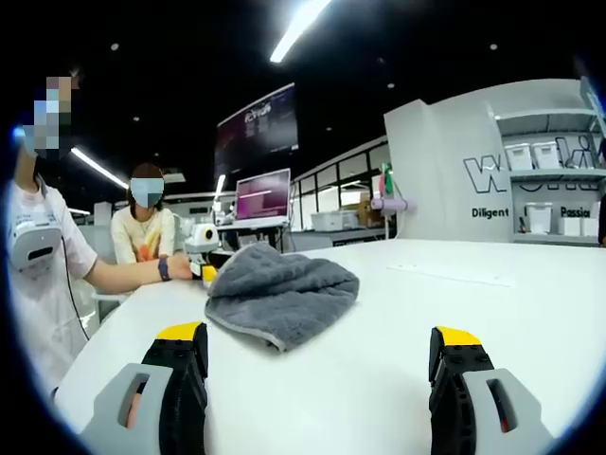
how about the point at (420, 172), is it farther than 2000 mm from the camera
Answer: Yep
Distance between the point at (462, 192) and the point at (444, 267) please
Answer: 2355 mm
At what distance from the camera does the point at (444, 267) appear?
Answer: 396 mm
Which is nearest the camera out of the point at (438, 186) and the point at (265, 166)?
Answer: The point at (265, 166)
